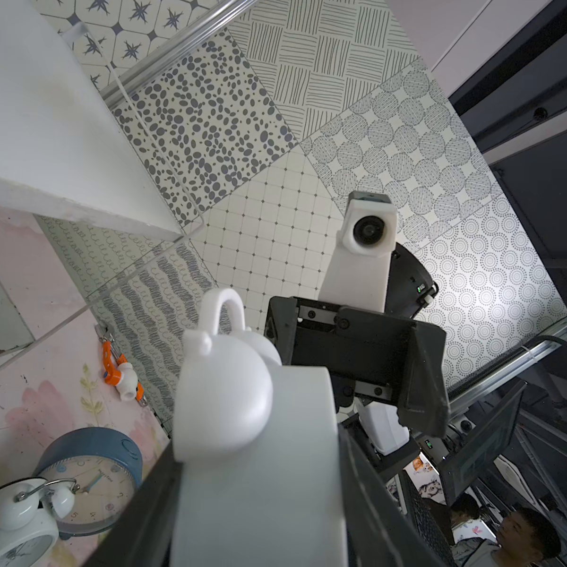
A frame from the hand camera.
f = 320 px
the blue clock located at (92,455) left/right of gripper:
left
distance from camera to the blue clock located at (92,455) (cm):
36.3
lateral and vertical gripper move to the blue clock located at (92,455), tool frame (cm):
left by 18.9, down by 24.7
